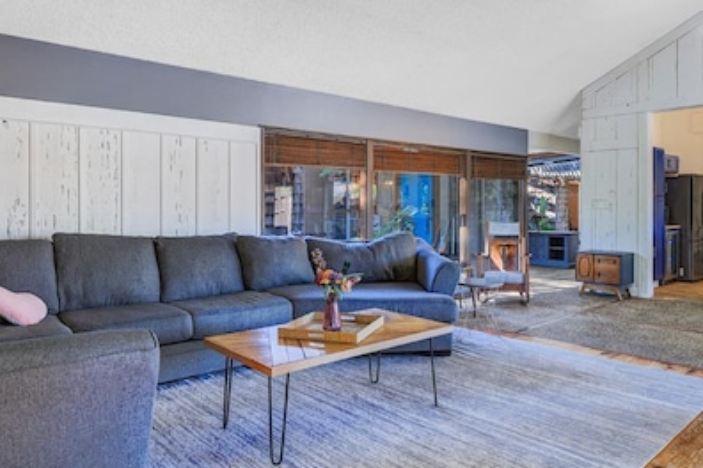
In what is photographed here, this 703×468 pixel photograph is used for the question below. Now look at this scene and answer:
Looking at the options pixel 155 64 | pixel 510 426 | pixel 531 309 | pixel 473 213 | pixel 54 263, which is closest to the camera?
pixel 510 426

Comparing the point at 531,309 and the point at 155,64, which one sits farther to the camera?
the point at 531,309

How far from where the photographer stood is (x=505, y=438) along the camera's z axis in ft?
8.52

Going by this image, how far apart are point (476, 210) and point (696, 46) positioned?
343 centimetres

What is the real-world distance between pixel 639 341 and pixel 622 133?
3.50m

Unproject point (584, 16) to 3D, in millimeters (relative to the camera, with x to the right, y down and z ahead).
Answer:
(2520, -2340, 5453)

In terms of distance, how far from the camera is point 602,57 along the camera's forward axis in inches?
255

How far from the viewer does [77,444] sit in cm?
192

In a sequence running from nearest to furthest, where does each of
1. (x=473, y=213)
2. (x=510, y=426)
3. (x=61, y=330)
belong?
1. (x=510, y=426)
2. (x=61, y=330)
3. (x=473, y=213)

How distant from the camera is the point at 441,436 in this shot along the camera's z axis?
2.66 metres

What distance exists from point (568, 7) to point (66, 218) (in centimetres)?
497

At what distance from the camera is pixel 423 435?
2.69 metres

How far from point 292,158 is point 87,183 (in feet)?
6.08

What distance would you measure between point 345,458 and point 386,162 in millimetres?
4310

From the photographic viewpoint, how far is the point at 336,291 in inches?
116

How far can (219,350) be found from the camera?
2839mm

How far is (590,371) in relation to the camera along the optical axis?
3.60 meters

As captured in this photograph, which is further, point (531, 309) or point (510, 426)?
point (531, 309)

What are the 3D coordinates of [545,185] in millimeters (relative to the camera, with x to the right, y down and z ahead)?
(4505, -1123, 11800)

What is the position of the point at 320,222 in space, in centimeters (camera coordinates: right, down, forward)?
(-30, -12, 586)

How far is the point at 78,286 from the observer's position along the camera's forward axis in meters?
3.89

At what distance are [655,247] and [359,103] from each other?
4721mm

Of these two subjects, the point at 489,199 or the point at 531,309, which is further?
the point at 489,199
